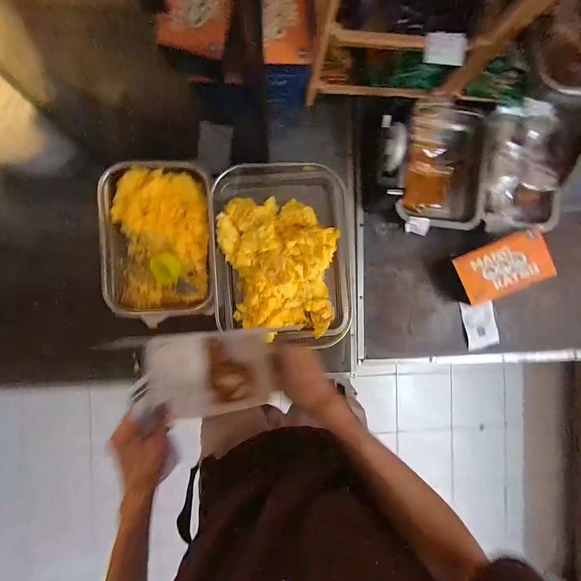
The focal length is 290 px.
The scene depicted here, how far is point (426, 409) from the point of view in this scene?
1.571m

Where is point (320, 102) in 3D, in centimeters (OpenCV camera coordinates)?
(6.2, -38.9, 60.3)

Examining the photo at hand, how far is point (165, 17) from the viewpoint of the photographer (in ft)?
1.617

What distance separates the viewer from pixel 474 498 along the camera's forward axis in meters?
1.590

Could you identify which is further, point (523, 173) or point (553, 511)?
point (553, 511)

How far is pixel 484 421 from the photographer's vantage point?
1.599 m

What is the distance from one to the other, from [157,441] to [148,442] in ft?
0.045

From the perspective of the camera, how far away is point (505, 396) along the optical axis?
1.586 metres

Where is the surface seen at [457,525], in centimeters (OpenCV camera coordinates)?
(21.0, 29.5, 36.6)

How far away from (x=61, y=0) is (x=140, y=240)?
15.66 inches

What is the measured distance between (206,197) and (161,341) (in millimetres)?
295

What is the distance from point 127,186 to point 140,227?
0.086 metres

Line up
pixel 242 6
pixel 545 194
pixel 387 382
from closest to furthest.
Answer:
pixel 242 6 < pixel 545 194 < pixel 387 382

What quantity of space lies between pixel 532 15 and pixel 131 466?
0.842m

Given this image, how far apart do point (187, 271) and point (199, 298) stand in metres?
0.060

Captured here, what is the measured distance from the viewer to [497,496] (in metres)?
1.583

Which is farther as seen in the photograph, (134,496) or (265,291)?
(265,291)

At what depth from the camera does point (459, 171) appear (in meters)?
0.659

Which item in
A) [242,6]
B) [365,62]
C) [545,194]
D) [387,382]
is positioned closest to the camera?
[242,6]

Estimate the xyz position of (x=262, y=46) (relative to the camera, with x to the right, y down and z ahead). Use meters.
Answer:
(-0.051, -0.450, 0.538)

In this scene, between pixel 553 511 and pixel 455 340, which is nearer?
pixel 455 340

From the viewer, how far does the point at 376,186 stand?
2.159ft

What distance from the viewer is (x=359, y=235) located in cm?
66.2
